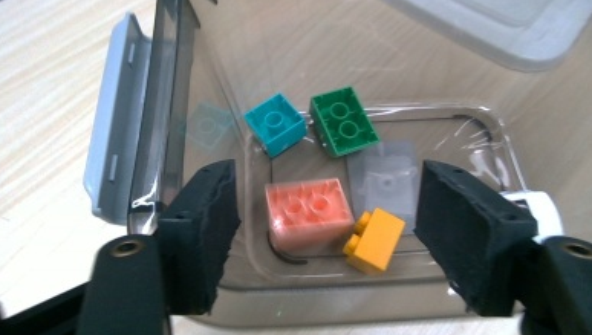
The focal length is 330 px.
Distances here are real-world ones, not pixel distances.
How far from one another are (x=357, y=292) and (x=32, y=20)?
36.6cm

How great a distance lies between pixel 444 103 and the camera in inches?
10.40

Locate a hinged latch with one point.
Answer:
(118, 113)

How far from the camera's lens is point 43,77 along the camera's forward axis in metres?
0.28

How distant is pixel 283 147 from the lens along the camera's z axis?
0.769 feet

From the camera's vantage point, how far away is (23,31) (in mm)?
300

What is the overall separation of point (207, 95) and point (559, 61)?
0.30 metres

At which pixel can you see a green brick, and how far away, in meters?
(343,121), 0.231 meters

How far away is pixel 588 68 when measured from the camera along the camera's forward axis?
0.28 meters

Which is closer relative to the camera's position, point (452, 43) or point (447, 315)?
point (447, 315)

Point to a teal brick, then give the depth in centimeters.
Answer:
(277, 123), 23.6 centimeters

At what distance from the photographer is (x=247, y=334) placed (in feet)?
0.67

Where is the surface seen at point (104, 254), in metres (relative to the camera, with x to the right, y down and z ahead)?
(-0.037, 0.017, 0.065)

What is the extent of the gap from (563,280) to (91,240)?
0.25 metres

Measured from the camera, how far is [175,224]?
69mm

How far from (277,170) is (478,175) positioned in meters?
0.15

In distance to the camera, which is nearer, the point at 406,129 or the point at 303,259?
the point at 303,259

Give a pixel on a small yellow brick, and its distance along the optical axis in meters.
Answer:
(374, 239), 0.189 meters

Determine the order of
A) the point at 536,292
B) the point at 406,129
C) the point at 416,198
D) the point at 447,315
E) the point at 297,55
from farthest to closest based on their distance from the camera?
the point at 297,55 > the point at 406,129 > the point at 416,198 > the point at 447,315 > the point at 536,292

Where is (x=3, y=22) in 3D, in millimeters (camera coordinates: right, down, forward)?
(-267, -133, 305)

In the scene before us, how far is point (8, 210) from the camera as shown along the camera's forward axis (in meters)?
0.23

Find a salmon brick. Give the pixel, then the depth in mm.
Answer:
[309, 210], 195 mm
